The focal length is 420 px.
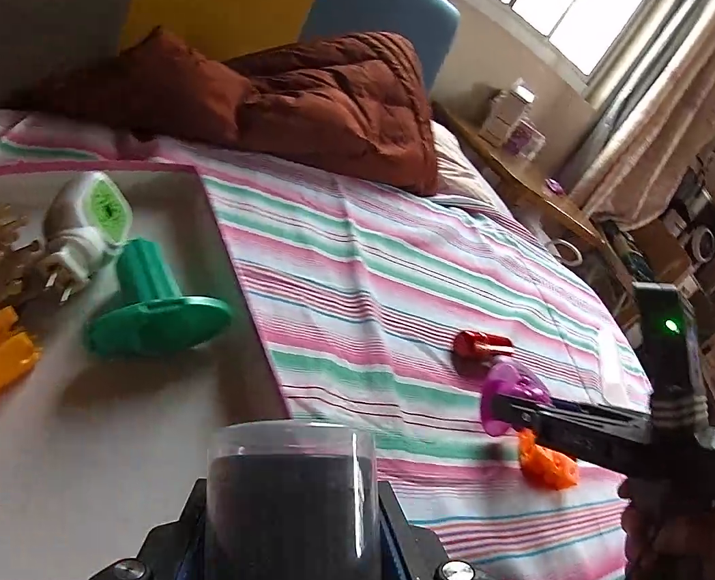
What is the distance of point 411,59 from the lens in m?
0.64

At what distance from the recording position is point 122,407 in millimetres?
171

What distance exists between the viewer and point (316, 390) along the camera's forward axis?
9.51 inches

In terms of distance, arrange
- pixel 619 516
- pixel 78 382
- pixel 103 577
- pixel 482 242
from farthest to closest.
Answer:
pixel 482 242, pixel 619 516, pixel 78 382, pixel 103 577

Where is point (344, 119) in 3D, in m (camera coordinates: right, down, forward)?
(-0.008, -0.200, 0.461)

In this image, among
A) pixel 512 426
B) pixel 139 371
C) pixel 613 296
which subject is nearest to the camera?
pixel 139 371

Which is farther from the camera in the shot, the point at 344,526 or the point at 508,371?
the point at 508,371

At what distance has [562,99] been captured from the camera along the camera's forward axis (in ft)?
4.71

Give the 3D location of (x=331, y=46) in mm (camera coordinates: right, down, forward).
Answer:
(-24, -413, 620)

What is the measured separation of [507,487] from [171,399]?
24.1 centimetres

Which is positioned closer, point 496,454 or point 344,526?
point 344,526

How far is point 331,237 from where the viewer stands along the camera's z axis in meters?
0.38

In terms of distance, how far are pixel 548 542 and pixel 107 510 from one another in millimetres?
298

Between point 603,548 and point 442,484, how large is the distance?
205 millimetres

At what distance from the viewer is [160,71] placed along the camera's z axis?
327mm

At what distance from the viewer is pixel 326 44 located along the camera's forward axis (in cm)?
62.5

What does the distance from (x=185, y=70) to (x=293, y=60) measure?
302 millimetres

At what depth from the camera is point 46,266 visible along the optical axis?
0.553ft

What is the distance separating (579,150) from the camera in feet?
5.25

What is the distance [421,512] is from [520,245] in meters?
0.55

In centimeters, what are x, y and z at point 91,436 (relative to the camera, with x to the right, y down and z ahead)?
(-12.0, 6.2, 15.3)

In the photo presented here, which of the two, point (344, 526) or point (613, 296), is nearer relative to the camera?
point (344, 526)

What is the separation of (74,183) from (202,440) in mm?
163
